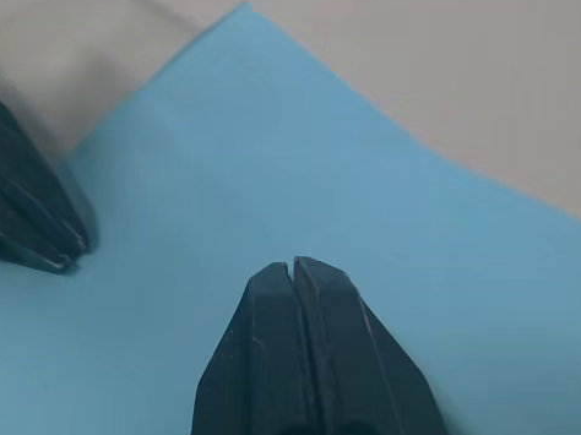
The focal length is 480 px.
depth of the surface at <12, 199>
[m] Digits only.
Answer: 0.100
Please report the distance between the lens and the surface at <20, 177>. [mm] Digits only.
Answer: 101
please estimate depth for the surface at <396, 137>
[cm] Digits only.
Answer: 12.3
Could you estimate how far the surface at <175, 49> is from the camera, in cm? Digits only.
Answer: 15.8
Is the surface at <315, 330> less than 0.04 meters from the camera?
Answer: no
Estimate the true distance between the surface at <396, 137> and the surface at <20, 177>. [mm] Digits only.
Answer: 89
